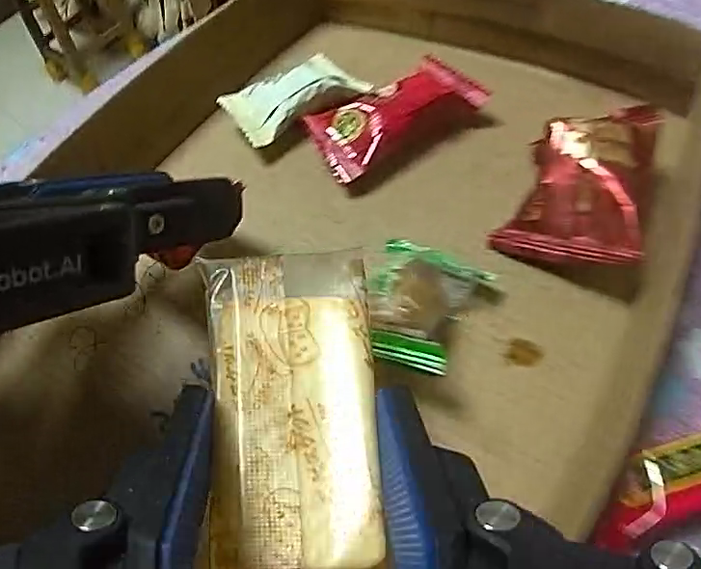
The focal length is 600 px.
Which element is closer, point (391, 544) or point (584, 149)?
point (391, 544)

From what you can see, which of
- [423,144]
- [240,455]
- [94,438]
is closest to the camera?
[240,455]

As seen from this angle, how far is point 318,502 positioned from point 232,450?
0.020 meters

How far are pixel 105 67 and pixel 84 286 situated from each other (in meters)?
2.038

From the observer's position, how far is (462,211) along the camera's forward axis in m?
0.202

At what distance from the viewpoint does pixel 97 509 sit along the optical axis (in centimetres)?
7.8

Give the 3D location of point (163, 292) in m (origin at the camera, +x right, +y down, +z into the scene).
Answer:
(-0.065, 0.003, 0.201)

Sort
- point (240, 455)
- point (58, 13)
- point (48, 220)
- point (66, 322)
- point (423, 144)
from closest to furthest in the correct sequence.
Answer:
point (48, 220), point (240, 455), point (66, 322), point (423, 144), point (58, 13)

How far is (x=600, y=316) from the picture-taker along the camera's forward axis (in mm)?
172

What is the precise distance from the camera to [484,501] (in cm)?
8.9

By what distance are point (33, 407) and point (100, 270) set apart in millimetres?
113

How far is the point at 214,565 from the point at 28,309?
59 millimetres

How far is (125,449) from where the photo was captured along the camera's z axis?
0.550 feet

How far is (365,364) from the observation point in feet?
0.419

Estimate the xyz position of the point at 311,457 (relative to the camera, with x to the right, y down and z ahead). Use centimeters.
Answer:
(-0.7, 3.4, 11.4)

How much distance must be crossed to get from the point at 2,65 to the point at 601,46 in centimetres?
264.7

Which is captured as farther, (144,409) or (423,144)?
(423,144)

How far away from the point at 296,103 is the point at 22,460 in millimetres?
168

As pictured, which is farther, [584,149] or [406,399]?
[584,149]

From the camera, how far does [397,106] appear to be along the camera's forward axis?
21.4 cm

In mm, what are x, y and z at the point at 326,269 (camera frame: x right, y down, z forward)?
(-6, -4, 143)

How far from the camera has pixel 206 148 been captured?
0.246 meters

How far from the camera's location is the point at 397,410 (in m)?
0.113
